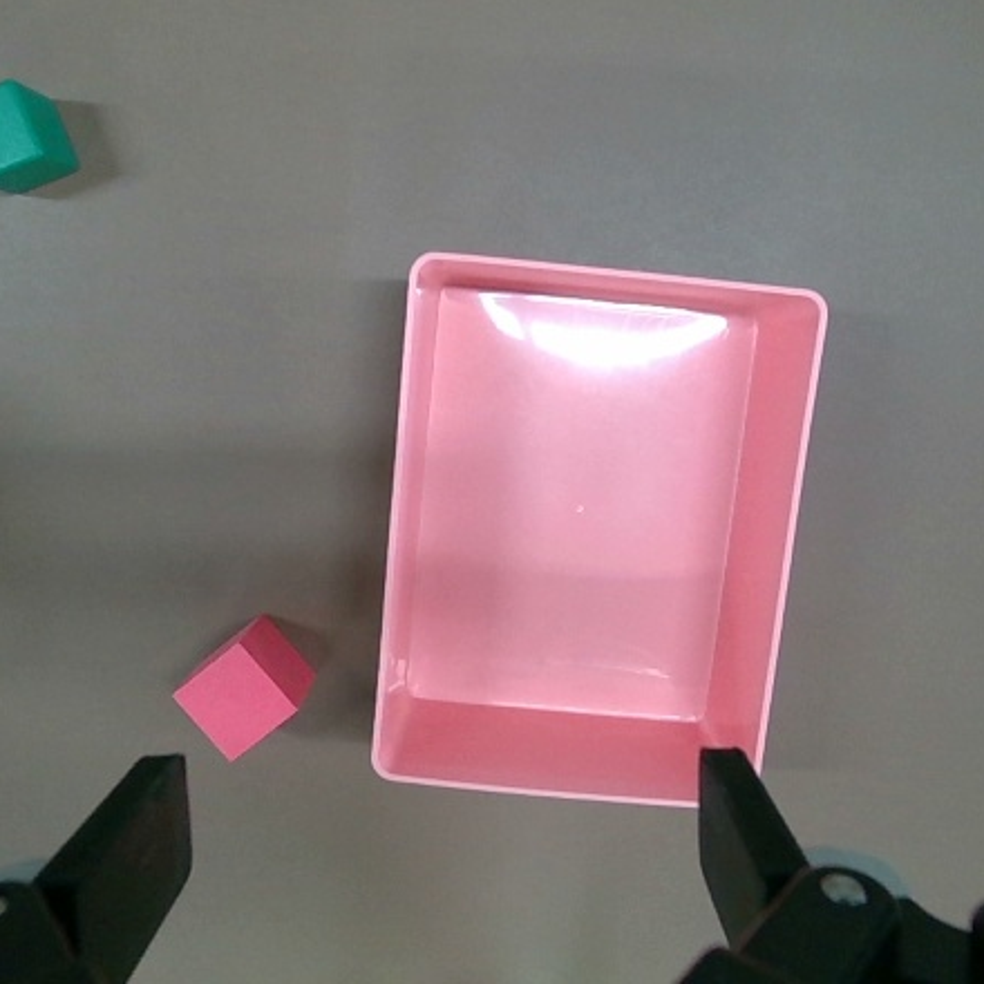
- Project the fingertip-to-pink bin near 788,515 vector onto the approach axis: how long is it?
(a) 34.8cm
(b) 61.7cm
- a
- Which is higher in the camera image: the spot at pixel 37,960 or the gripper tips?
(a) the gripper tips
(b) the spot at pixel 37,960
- a
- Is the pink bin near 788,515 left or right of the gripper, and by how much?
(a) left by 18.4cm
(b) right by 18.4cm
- b
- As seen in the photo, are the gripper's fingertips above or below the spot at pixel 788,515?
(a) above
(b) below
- b
